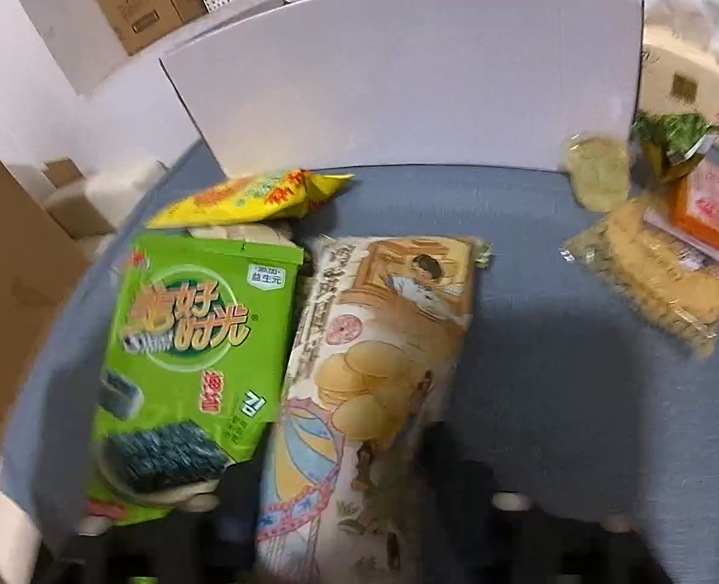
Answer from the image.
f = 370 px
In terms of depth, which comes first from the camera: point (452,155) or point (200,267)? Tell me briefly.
That's point (200,267).
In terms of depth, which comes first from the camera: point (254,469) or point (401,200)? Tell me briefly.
That's point (254,469).
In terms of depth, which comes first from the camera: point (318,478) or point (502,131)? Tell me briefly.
That's point (318,478).
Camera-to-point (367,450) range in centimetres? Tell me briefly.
8.2cm from the camera.
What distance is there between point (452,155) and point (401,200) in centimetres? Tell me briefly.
Roughly 4.7cm in a straight line.
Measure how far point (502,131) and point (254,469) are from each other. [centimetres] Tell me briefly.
Best guess: 20.4cm.
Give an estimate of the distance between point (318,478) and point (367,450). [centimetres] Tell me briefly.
1.3cm
